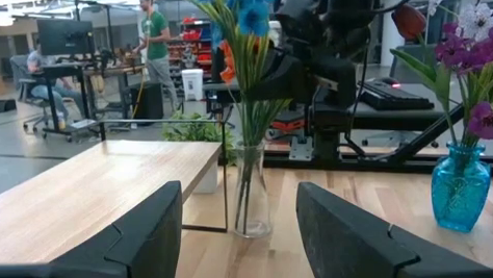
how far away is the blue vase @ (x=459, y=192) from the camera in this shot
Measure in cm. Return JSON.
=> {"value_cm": 49.0}
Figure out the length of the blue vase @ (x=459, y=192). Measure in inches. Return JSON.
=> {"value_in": 5.1}
